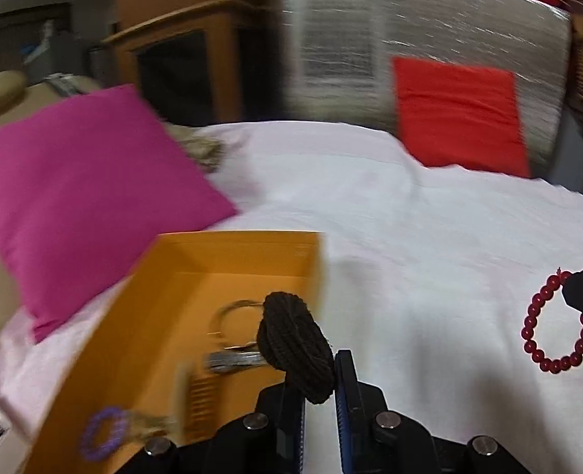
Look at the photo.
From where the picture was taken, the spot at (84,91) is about 0.706 m away.
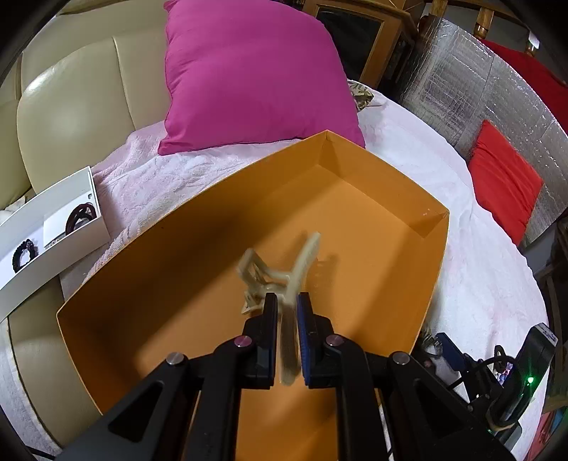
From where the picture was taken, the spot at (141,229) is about 0.198 m away.
